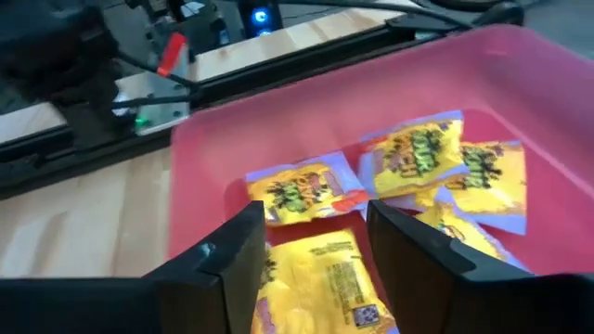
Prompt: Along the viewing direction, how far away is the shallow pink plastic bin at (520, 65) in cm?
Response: The shallow pink plastic bin at (520, 65) is at a depth of 21.3 centimetres.

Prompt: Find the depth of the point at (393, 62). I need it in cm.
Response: Along the camera's viewing axis, the point at (393, 62) is 22.2 centimetres out.

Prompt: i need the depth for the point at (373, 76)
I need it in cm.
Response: The point at (373, 76) appears at a camera distance of 22.7 centimetres.

